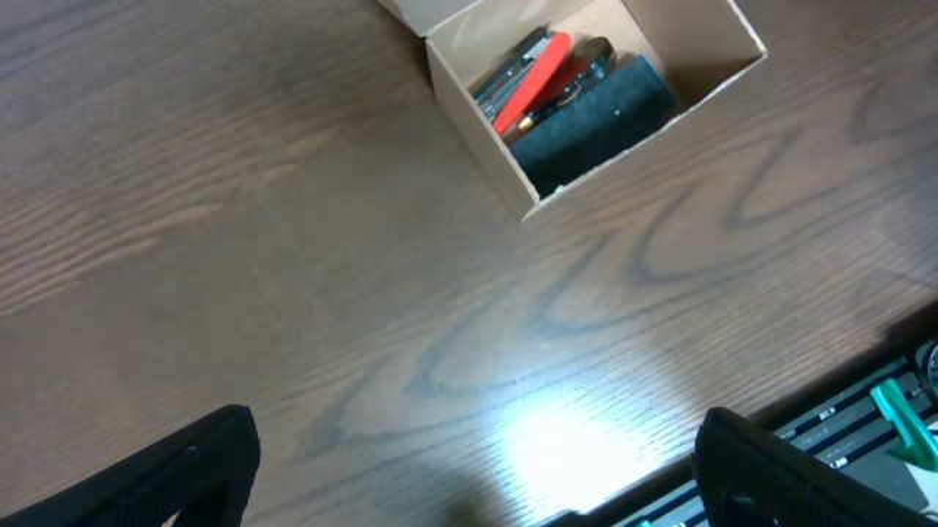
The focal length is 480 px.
As seen by the hand camera, should the hand move up or down to line up on the red marker seen at (551, 57)?
1) down
2) up
2)
Distance of the box seen at (692, 35) from the gripper fingertips?
1) 0.383 m
2) 0.761 m
1)
How far must the jaws travel forward to reach the level of the red marker seen at (551, 57)?
1) 0.360 m
2) 0.175 m
3) 0.740 m
1)
